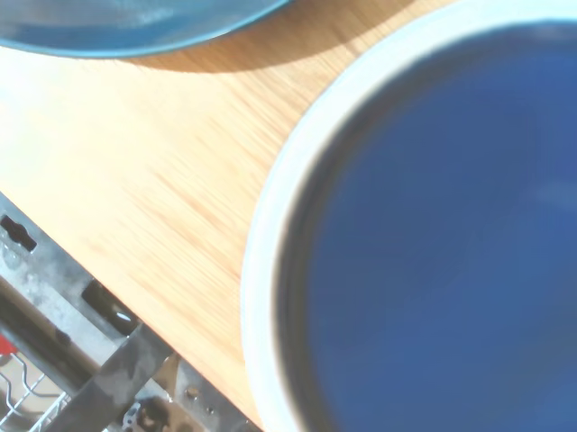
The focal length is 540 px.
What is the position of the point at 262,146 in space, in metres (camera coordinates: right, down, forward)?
(-0.010, -0.023, 0.168)

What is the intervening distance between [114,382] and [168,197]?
118 mm

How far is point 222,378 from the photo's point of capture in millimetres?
183

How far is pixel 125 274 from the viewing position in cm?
17.8

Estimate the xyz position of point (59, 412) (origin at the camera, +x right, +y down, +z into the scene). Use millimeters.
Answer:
(-106, 87, 244)

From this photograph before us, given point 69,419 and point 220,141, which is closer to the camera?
point 220,141

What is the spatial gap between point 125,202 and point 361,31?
0.090 metres

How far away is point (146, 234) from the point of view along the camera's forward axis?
175 millimetres

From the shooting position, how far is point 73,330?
277mm

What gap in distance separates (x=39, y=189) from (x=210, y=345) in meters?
0.075

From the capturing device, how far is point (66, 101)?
17.0cm

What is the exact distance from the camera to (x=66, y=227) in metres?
0.177

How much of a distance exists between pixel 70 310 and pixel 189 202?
13.8 cm

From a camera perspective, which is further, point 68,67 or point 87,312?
point 87,312

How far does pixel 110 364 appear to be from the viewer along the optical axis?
248mm

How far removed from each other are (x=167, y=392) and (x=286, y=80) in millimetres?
177

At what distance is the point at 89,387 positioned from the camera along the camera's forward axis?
24.6 centimetres

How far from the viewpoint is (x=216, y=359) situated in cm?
18.2

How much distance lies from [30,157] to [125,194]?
3.3cm

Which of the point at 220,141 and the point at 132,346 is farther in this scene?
the point at 132,346

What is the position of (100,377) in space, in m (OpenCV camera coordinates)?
(-0.089, 0.072, 0.247)
